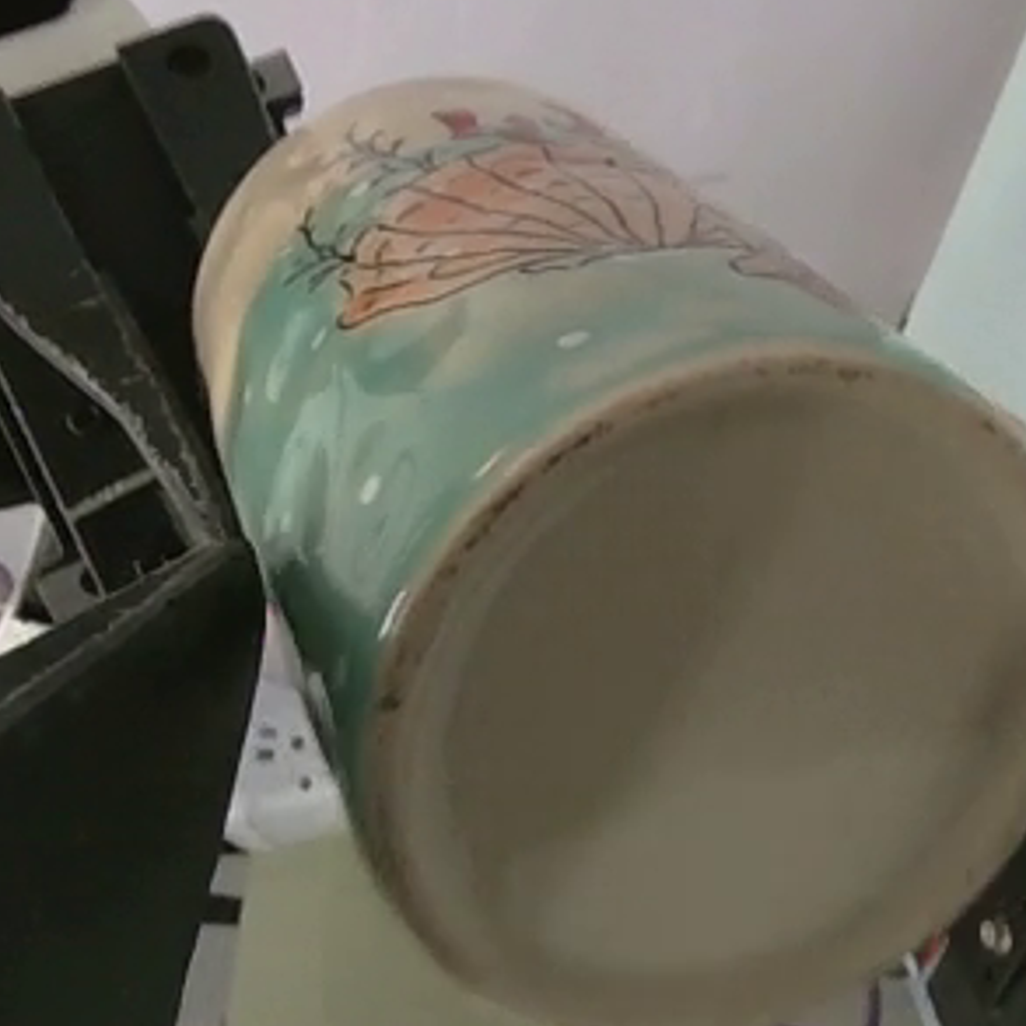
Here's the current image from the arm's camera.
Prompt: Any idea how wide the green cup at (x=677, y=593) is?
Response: roughly 6.5 cm

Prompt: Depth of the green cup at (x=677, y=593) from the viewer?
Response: Maybe 11.9 cm.

